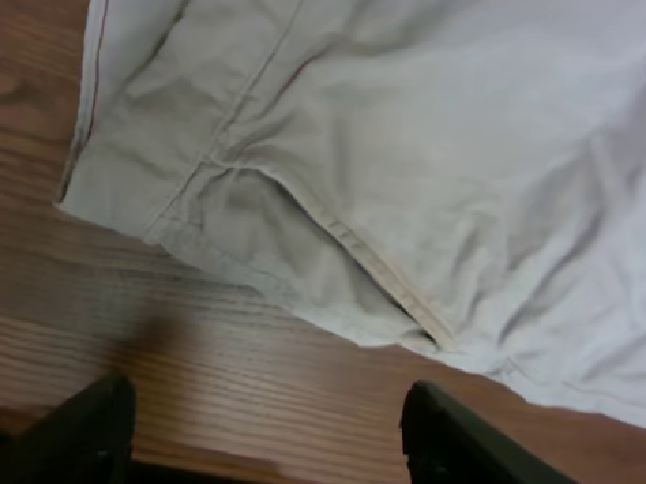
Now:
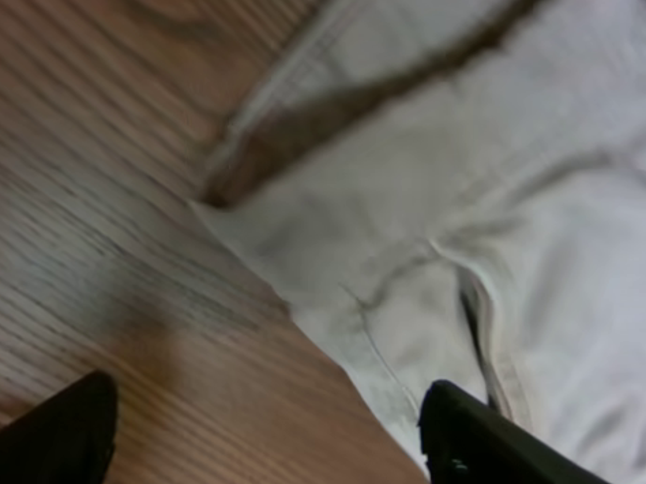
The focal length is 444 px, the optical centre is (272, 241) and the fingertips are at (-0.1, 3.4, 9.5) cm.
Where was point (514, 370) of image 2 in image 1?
[349, 229]
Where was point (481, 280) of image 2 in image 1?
[265, 173]
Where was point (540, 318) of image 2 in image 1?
[346, 183]
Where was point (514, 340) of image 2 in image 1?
[337, 207]
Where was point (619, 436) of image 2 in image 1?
[483, 251]
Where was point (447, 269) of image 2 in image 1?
[244, 174]
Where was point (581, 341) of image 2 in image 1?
[398, 189]
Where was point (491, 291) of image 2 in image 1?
[278, 178]
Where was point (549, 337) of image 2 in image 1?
[362, 195]
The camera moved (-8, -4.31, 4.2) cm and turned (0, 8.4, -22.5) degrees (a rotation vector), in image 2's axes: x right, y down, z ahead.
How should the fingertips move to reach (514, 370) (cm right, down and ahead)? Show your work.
Same point in image 1: (349, 229)
Lens distortion: small
With the camera's turn undone = (349, 229) rotated by (0, -8.4, 22.5) degrees = (284, 247)
Shift in x = 284 - 514 = -230 px
Pixels from centre = 284 - 272 = 12 px
Depth = (focal length × move right - pixels from centre × move ahead) / shift = (444 × (-8) - 12 × 4.2) / (-230) = (-3552 - 50.4) / (-230) = -3602.4 / (-230) = 15.7 cm
Right of the camera = (x - centre x) × depth / focal length = (514 - 272) × 15.7 / 444 = 8.6 cm
Down from the camera = (y - centre y) × depth / focal length = (370 - 241) × 15.7 / 444 = 4.6 cm
From the fingertips = (right, down, depth) - fingertips = (8.6, 4.6, 15.7) - (-0.1, 3.4, 9.5) = (8.7, 1.2, 6.2) cm
Between the fingers? no
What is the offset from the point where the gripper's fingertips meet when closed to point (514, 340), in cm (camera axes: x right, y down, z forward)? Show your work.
Same point in image 1: (337, 207)
Lens distortion: small
With the camera's turn undone = (337, 207) rotated by (0, -8.4, 22.5) degrees = (281, 222)
Shift in x = 281 - 514 = -233 px
Pixels from centre = 281 - 272 = 9 px
Depth = (focal length × move right - pixels from centre × move ahead) / shift = (444 × (-8) - 9 × 4.2) / (-233) = (-3552 - 37.8) / (-233) = -3589.8 / (-233) = 15.4 cm
Right of the camera = (x - centre x) × depth / focal length = (514 - 272) × 15.4 / 444 = 8.4 cm
Down from the camera = (y - centre y) × depth / focal length = (340 - 241) × 15.4 / 444 = 3.4 cm
From the fingertips = (right, down, depth) - fingertips = (8.4, 3.4, 15.4) - (-0.1, 3.4, 9.5) = (8.5, 0.0, 5.9) cm
Between the fingers? no
